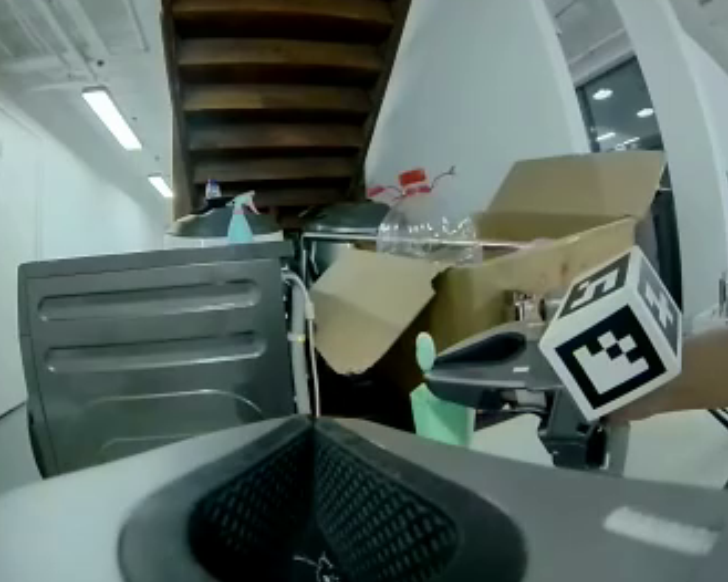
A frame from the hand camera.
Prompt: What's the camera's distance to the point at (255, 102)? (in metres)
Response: 1.60 meters

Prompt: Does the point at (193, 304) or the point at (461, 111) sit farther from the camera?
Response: the point at (461, 111)

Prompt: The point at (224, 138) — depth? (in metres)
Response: 1.74 meters

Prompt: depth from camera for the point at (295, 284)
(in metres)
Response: 0.65 meters

